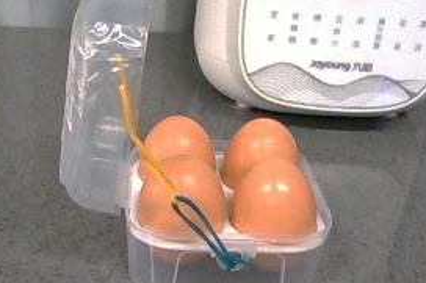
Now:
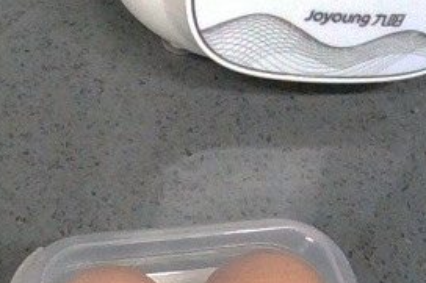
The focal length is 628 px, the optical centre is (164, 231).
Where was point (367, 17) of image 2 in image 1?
[348, 65]
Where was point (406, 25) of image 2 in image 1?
[375, 71]
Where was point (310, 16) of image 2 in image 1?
[313, 64]
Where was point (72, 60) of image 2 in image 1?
[175, 109]
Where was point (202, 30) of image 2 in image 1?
[250, 74]
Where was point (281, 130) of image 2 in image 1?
[303, 142]
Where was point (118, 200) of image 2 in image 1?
hidden
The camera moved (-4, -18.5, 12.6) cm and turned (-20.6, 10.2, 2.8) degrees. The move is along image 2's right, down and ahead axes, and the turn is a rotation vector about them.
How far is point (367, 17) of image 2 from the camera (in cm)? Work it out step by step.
Match in image 1: (348, 65)
Lens distortion: small
With the camera's turn undone = (348, 65) rotated by (20.6, -10.2, -2.8) degrees = (237, -211)
Shift in y = -211 - 17 = -228 px
Pixels from centre = -211 - 231 = -442 px
Depth = (focal length × move down - pixels from centre × move ahead) / shift = (628 × (-18.5) - (-442) × 12.6) / (-228) = (-11618 - (-5569.2)) / (-228) = -6048.8 / (-228) = 26.5 cm
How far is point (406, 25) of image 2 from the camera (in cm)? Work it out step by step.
Match in image 1: (375, 71)
Lens distortion: small
With the camera's turn undone = (375, 71) rotated by (20.6, -10.2, -2.8) degrees = (266, -202)
Shift in y = -202 - 25 = -227 px
Pixels from centre = -202 - 231 = -433 px
Depth = (focal length × move down - pixels from centre × move ahead) / shift = (628 × (-18.5) - (-433) × 12.6) / (-227) = (-11618 - (-5455.8)) / (-227) = -6162.2 / (-227) = 27.1 cm
